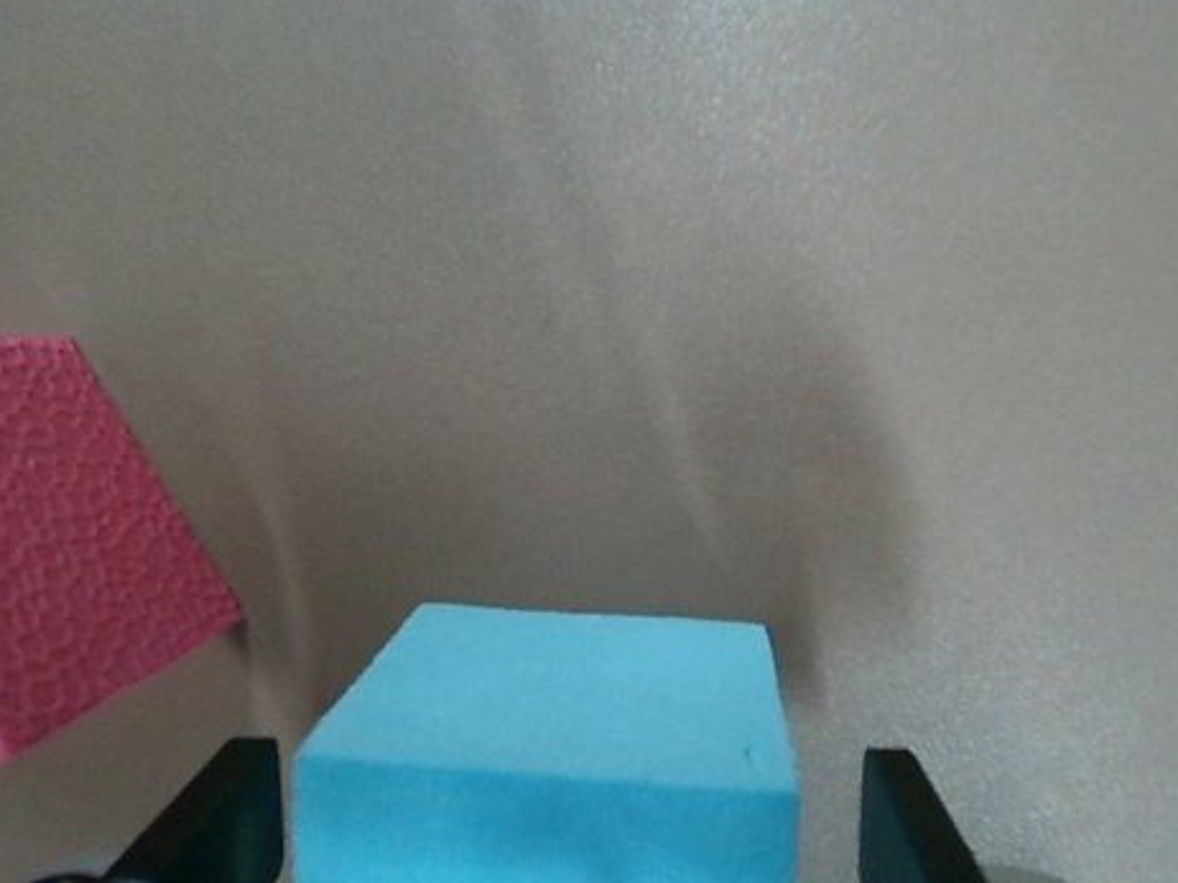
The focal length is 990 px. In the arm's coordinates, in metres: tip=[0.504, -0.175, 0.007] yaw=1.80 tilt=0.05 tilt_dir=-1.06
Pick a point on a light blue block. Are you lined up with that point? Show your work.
Light blue block: pixel (544, 802)
Where the gripper would land: (573, 798)
Gap right in the image: about 0.002 m
Gap up in the image: about 0.022 m
Image right, in the arm's axes = (cos(yaw), sin(yaw)) = (cos(1.80), sin(1.80)) = (-0.227, 0.974)
Image up, in the arm's axes = (-sin(yaw), cos(yaw)) = (-0.974, -0.227)
Move = gap right * image right + gap up * image up = 0.002 * (-0.227, 0.974) + 0.022 * (-0.974, -0.227) = (-0.022, -0.003) m
Target = tip + move = (0.504, -0.175) + (-0.022, -0.003) = (0.482, -0.178) m
Length of the move = sqrt((-0.022)^2 + (-0.003)^2) = 0.022 m
Lined up (within 0.02 m)? 0.022 >= 0.02, so no
